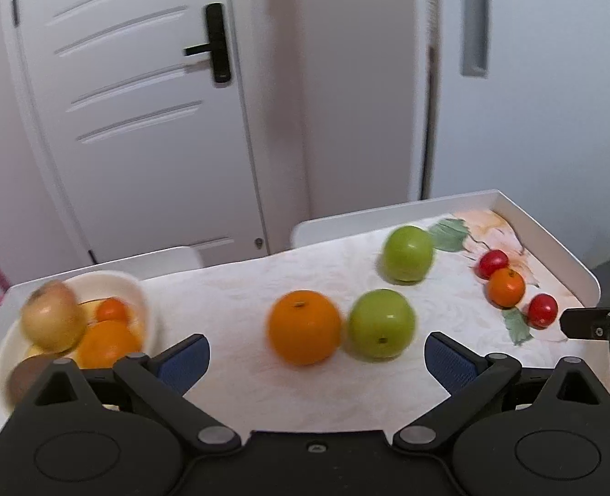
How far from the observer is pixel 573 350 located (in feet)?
0.75

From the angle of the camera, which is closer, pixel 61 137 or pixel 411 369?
pixel 411 369

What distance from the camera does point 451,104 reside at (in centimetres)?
39.0

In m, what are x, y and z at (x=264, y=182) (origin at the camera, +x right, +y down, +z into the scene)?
(-0.153, -0.245, 1.256)

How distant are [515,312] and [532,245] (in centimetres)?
11.1

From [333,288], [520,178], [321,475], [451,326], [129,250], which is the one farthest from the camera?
[129,250]

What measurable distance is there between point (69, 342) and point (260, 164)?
3.367ft

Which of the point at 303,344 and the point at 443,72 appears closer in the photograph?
the point at 303,344

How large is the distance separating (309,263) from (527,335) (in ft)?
0.76

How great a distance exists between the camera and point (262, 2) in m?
0.87

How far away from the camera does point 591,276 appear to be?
249mm

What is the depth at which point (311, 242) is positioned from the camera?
14.76 inches

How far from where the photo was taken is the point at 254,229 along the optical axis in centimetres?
137.3

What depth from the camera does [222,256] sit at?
4.639 feet

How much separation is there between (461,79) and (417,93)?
70 millimetres

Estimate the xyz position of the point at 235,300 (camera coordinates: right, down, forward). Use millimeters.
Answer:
(-69, 51, 328)

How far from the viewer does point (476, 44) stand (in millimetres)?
344

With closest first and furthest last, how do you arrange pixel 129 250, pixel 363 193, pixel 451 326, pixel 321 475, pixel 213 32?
1. pixel 321 475
2. pixel 451 326
3. pixel 363 193
4. pixel 213 32
5. pixel 129 250

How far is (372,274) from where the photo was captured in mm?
344

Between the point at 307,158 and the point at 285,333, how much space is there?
3.425 ft

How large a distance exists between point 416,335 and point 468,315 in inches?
2.24

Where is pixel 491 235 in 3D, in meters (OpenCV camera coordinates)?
(0.224, -0.017, 0.369)

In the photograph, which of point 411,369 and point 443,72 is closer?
point 411,369
